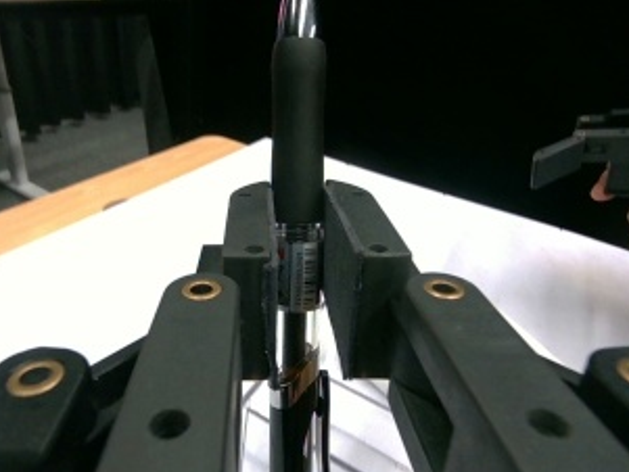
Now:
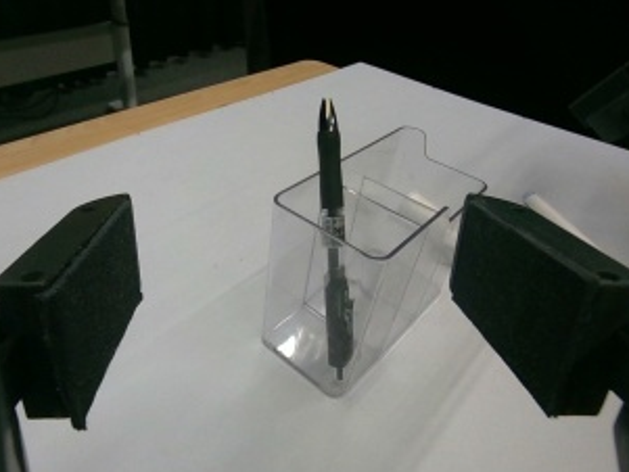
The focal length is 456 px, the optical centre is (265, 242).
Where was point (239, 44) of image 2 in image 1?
[137, 105]
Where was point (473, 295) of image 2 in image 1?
on the gripper
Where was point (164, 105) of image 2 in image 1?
[37, 208]
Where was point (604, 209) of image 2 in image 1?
[557, 305]
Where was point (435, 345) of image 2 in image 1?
out of view
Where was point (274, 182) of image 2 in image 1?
hidden
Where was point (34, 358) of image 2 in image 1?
on the gripper
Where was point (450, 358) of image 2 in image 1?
out of view
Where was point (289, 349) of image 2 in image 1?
out of view
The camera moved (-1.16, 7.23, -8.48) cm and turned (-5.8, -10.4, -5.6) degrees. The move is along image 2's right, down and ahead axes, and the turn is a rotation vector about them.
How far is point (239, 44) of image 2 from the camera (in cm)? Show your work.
Same point in image 1: (137, 105)
Lens distortion: small
With the camera's turn undone = (137, 105) rotated by (5.8, 10.4, 5.6) degrees = (236, 50)
Parallax in y = 50 - 44 = 6 px, too small to triangulate
Depth by eye ~ 298.5 cm
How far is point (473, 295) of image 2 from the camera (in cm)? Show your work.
Same point in image 1: it moves with the camera, so can't triangulate
Depth by eye ~ 10.4 cm
